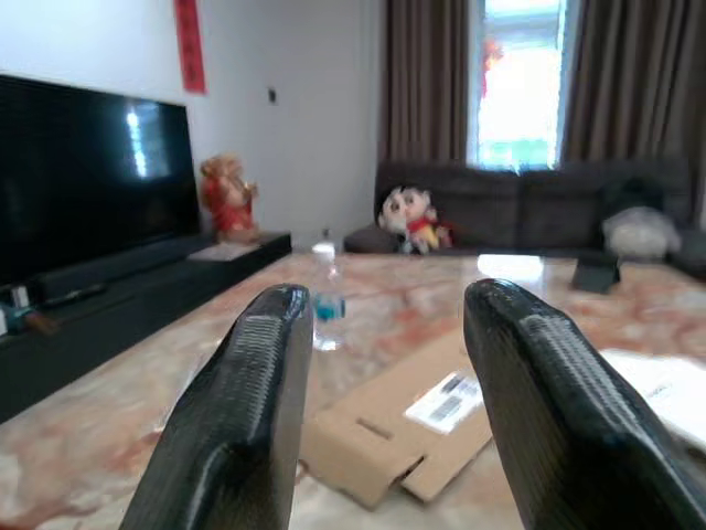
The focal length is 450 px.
Q1. Seen from the camera, which is farther off, the point at 46,495 or the point at 330,310?
A1. The point at 330,310

Q2. What is the true 3D distance from the point at 432,489 to the point at 330,310?
A2. 28.7 centimetres

Q3. What's the camera's distance to the point at 354,456?
A3. 36.0 centimetres

Q4. Please compare the point at 189,395 and the point at 115,473 and say which is nearer to the camera.
A4. The point at 189,395

Q5. If you measured straight from the point at 115,473 to the point at 189,395 with a ruler, what would you get?
A5. 39.4 centimetres

Q6. distance camera the point at 410,506
A6. 32.4 centimetres

